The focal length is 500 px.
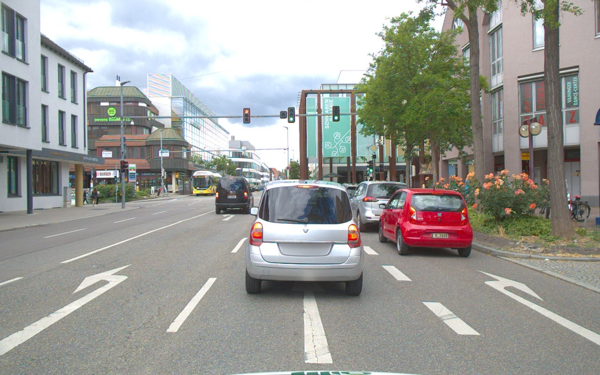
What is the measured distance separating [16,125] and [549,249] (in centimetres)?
2480

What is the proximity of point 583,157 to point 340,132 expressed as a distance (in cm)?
3982

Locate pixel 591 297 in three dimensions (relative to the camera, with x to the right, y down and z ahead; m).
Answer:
(4.10, 1.54, 7.23)

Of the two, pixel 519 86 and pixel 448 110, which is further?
pixel 519 86

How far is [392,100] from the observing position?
23352 mm

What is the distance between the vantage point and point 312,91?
6474 cm

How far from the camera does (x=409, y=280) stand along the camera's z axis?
27.0ft

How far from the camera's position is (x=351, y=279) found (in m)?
6.68

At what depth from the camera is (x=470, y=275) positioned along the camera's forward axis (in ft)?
29.0

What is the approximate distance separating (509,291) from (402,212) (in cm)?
423

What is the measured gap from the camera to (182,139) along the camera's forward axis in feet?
239

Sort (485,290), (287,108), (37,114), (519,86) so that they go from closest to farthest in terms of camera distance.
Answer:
(485,290)
(37,114)
(519,86)
(287,108)

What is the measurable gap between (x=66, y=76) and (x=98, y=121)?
42684 mm

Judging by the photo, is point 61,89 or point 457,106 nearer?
point 457,106

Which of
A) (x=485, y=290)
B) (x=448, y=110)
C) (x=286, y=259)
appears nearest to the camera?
(x=286, y=259)

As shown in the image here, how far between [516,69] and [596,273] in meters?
23.1

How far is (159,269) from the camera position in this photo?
891 centimetres

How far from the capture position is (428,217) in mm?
11075

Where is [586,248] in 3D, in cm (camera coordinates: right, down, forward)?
(603, 132, 1082)

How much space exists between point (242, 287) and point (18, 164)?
93.7ft

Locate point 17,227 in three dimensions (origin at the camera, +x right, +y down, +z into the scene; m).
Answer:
(-10.93, 1.57, 19.21)

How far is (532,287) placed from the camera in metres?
7.86

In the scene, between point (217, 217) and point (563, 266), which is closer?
point (563, 266)
